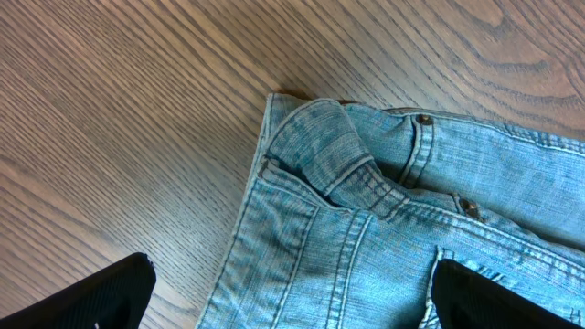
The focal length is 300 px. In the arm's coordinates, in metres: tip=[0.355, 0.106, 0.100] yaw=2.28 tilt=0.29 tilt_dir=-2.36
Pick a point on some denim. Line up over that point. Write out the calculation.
Denim: pixel (395, 154)
Spot straight below the gripper: (295, 189)
Gap right in the image ≈ 0.060 m
Gap up in the image ≈ 0.026 m
Image right, in the arm's axes = (cos(yaw), sin(yaw)) = (cos(2.28), sin(2.28)) = (-0.651, 0.759)
Image up, in the arm's axes = (-sin(yaw), cos(yaw)) = (-0.759, -0.651)
Move = gap right * image right + gap up * image up = 0.060 * (-0.651, 0.759) + 0.026 * (-0.759, -0.651) = (-0.059, 0.029) m
New position = tip + move = (0.355, 0.106) + (-0.059, 0.029) = (0.296, 0.135) m
Distance to move = sqrt((-0.059)^2 + 0.029^2) = 0.066 m
Already lined up (within 0.02 m)? 0.066 >= 0.02, so no
